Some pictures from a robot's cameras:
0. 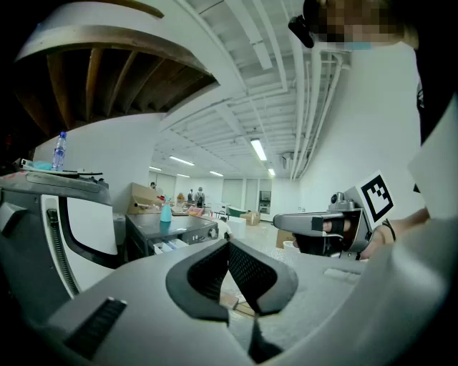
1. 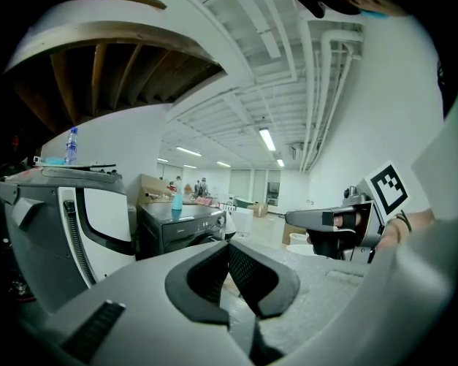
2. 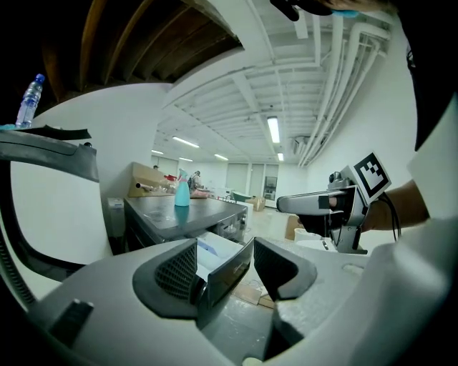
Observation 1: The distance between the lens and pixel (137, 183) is 1.48 meters.
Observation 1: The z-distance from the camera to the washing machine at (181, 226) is 0.58 meters.
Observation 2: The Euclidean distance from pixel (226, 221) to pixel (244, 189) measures 4.91 meters.
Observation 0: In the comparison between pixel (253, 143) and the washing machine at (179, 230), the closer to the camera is the washing machine at (179, 230).
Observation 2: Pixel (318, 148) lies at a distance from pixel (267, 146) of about 1.87 meters.
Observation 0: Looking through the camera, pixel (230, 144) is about 3.24 meters away.
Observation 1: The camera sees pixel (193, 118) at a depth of 2.43 meters.
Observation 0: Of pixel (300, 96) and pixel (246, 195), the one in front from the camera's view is pixel (300, 96).
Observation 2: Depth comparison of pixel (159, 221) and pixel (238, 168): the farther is pixel (238, 168).
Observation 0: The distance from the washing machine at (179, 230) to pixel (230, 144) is 3.05 meters.
